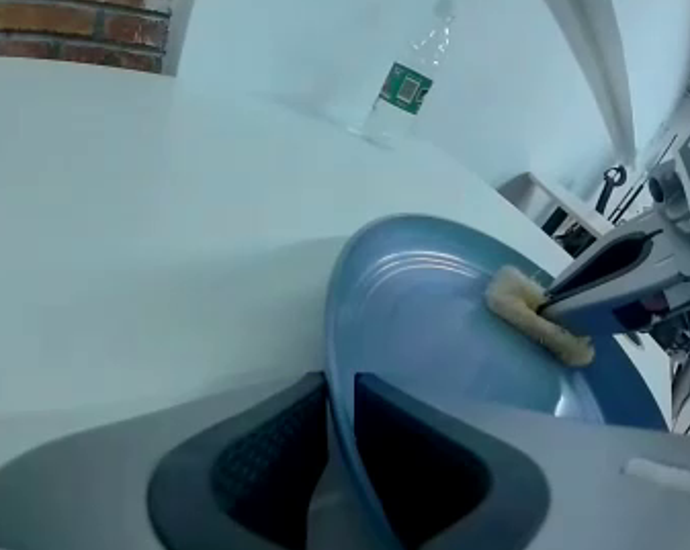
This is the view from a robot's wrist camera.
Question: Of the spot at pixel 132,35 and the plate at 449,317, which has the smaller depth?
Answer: The plate at 449,317

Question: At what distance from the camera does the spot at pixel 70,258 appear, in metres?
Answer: Roughly 0.112 metres

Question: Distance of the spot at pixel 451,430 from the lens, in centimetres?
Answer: Roughly 7.5 centimetres

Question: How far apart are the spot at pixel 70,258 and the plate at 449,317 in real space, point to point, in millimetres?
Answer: Roughly 197 millimetres

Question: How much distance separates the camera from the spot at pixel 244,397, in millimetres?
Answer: Roughly 126 millimetres

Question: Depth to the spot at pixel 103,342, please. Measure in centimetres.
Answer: Roughly 9.9 centimetres

